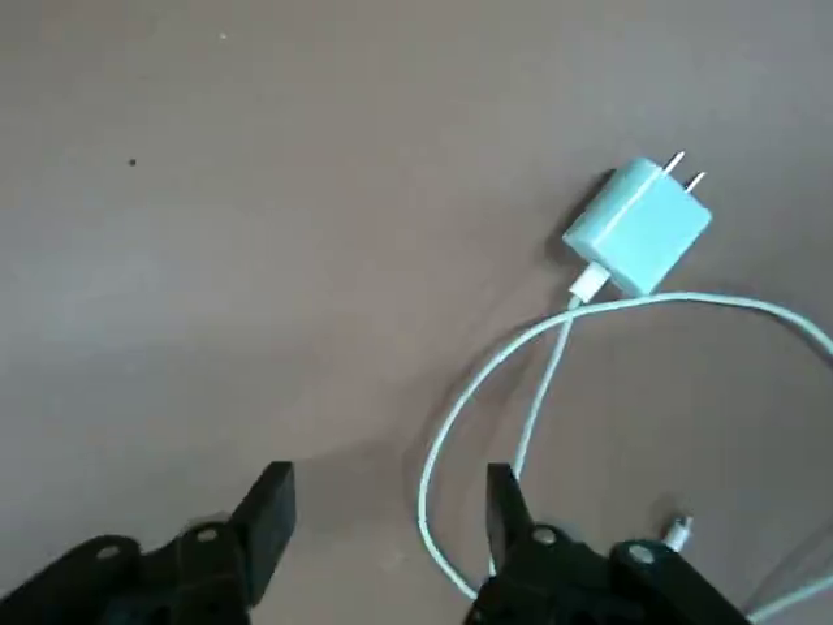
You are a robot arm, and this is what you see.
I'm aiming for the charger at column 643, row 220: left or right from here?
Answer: It's right for the charger at column 643, row 220.
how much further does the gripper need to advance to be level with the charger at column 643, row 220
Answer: Roughly 2.4 inches.
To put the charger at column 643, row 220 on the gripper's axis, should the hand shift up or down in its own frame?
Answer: The gripper should go up.
